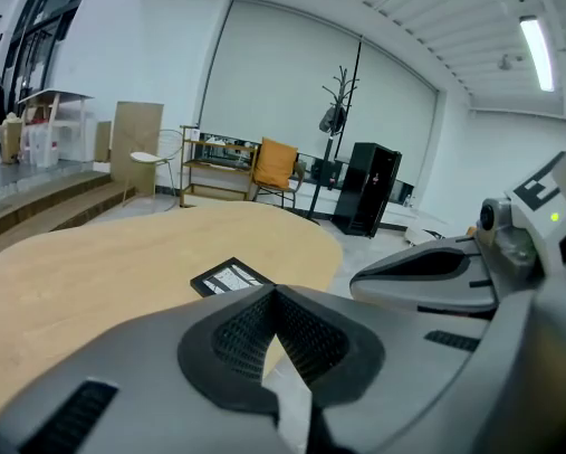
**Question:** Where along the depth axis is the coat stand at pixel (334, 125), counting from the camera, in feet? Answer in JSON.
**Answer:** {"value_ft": 4.9}

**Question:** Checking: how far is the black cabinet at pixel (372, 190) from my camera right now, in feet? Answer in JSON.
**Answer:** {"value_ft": 6.2}

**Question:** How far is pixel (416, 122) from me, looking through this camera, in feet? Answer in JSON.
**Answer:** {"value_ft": 6.5}

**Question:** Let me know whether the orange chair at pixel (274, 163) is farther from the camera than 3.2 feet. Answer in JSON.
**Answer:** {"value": true}

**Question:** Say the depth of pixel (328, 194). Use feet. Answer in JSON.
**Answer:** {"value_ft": 6.9}

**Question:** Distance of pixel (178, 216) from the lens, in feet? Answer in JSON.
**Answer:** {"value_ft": 1.5}

